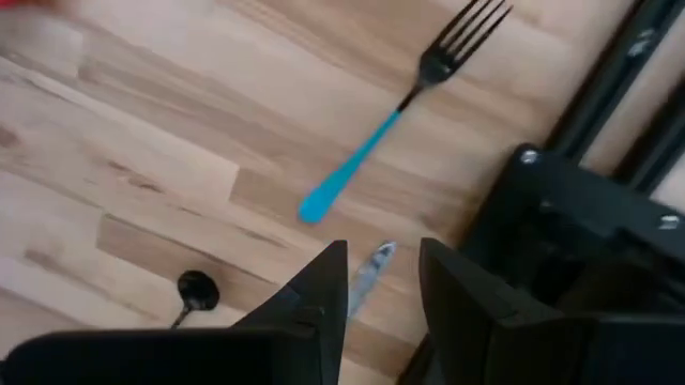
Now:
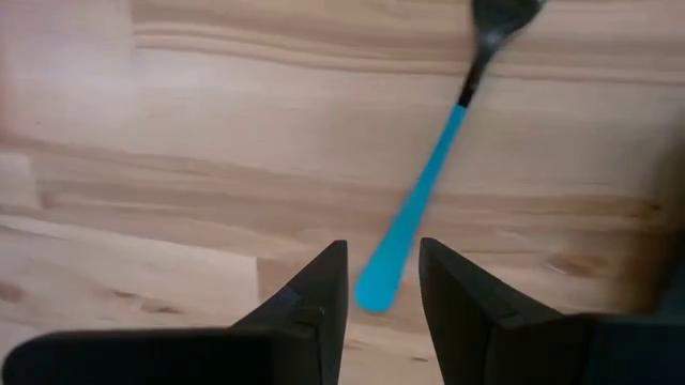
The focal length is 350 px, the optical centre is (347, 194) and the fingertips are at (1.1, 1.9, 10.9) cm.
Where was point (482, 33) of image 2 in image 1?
[420, 76]
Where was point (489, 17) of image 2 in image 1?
[426, 70]
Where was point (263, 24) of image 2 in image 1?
[302, 21]
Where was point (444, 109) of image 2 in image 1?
[387, 111]
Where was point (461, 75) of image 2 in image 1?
[402, 95]
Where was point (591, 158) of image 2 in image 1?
[454, 164]
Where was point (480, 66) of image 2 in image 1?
[413, 94]
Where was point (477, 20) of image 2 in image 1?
[420, 69]
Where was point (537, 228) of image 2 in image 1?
[418, 195]
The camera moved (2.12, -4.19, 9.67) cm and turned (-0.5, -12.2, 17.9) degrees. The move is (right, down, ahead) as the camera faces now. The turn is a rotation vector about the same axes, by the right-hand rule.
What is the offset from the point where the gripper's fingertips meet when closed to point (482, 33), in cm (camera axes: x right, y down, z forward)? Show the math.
Same point in image 1: (420, 76)
Lens distortion: small
Corrected for the turn = (420, 76) rotated by (0.5, 12.2, -17.9) degrees = (457, 36)
Parallax in x = 457 − 482 = -25 px
Pixels from centre = 457 − 347 = 110 px
Depth = (focal length × move right − pixels from centre × move ahead) / parallax = (350 × 2.12 − 110 × 9.67) / (-25) = (742 − 1063.7) / (-25) = -321.7 / (-25) = 12.9 cm
Right of the camera = (x − centre x) × depth / focal length = (482 − 347) × 12.9 / 350 = 5.0 cm
Down from the camera = (y − centre y) × depth / focal length = (33 − 194) × 12.9 / 350 = -5.9 cm
From the fingertips = (right, down, depth) − fingertips = (5.0, -5.9, 12.9) − (1.1, 1.9, 10.9) = (3.9, -7.8, 2.0) cm
If I closed now, would that point be between the fingertips? no
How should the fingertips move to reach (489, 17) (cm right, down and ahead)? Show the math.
Same point in image 1: (426, 70)
Lens distortion: small
Corrected for the turn = (426, 70) rotated by (0.5, 12.2, -17.9) degrees = (462, 27)
Parallax in x = 462 − 489 = -27 px
Pixels from centre = 462 − 347 = 115 px
Depth = (focal length × move right − pixels from centre × move ahead) / parallax = (350 × 2.12 − 115 × 9.67) / (-27) = (742 − 1112.05) / (-27) = -370.05 / (-27) = 13.7 cm
Right of the camera = (x − centre x) × depth / focal length = (489 − 347) × 13.7 / 350 = 5.6 cm
Down from the camera = (y − centre y) × depth / focal length = (17 − 194) × 13.7 / 350 = -6.9 cm
From the fingertips = (right, down, depth) − fingertips = (5.6, -6.9, 13.7) − (1.1, 1.9, 10.9) = (4.5, -8.8, 2.8) cm
If I closed now, would that point be between the fingertips? no
